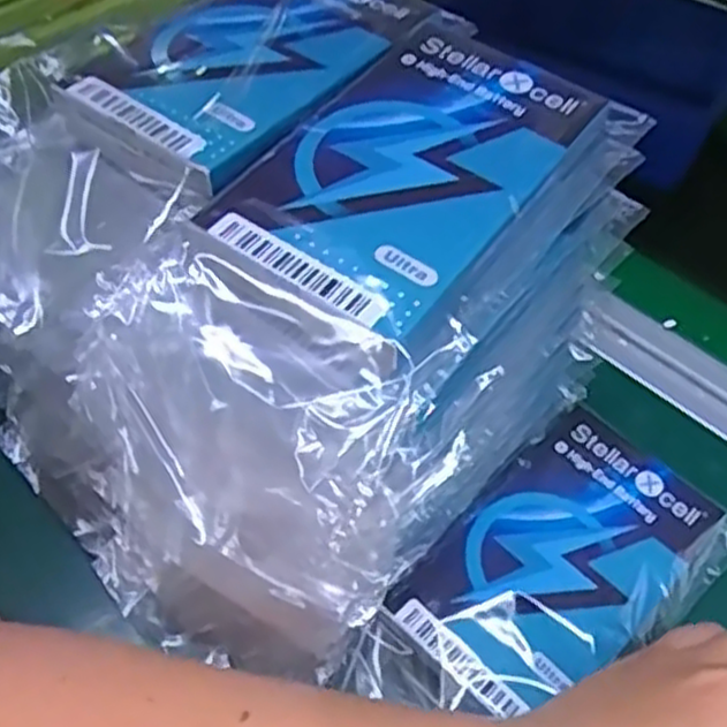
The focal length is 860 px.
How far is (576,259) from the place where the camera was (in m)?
0.31

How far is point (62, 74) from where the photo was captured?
30.1 centimetres

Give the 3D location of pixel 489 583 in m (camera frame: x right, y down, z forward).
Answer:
(0.049, 0.085, 0.337)

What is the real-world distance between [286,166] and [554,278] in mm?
107

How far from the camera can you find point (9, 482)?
1.813 feet

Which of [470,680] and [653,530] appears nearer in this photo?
[470,680]

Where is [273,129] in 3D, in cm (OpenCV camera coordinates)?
(-3.0, -7.8, 28.2)

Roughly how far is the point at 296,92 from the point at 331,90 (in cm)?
1.3

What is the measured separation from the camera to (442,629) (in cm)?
32.2

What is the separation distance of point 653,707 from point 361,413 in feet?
0.41

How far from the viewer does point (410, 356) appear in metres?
0.23

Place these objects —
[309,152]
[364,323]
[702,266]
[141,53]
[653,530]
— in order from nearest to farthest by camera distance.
[364,323] < [309,152] < [141,53] < [653,530] < [702,266]

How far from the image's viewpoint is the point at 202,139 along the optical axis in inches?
10.99

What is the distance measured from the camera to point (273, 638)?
0.32 meters

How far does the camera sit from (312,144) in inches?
10.95

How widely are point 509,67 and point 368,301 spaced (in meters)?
0.12

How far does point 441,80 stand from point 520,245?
70mm

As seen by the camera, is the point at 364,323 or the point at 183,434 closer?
the point at 364,323

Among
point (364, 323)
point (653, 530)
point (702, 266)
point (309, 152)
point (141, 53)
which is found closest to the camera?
point (364, 323)

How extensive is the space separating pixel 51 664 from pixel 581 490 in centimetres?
21.5

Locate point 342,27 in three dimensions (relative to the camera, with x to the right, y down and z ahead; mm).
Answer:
(-8, -128, 323)

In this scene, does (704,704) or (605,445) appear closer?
(704,704)

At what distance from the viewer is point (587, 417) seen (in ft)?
1.27
